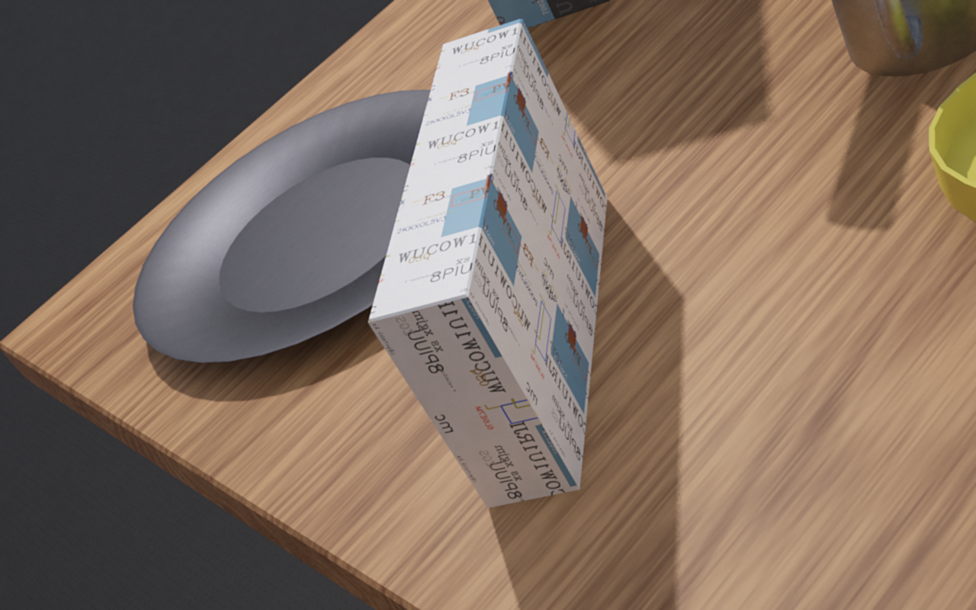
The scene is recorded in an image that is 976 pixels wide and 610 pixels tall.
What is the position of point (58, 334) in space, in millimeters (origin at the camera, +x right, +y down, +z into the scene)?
(-230, 16, 765)

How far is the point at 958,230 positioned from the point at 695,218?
0.11m

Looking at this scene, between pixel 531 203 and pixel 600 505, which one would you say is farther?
pixel 531 203

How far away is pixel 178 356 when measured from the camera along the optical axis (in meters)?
0.67

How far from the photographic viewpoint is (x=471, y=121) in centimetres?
54.0

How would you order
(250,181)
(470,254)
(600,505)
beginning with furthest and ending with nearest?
(250,181), (600,505), (470,254)

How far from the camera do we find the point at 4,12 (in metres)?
3.35

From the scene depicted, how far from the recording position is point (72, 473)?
1.80 metres

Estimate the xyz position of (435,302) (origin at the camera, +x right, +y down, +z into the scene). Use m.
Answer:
(-0.017, -0.001, 0.463)

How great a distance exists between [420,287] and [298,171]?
31.8cm

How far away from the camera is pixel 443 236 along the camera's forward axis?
489 millimetres

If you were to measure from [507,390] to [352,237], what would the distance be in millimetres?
239

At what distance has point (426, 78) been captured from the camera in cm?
80.5

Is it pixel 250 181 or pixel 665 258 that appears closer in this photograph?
pixel 665 258

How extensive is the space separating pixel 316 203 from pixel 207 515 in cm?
95.1

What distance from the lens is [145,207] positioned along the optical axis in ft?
7.44

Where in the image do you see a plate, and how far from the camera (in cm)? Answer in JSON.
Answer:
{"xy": [283, 235], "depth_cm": 73.3}

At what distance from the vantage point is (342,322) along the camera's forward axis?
25.93 inches
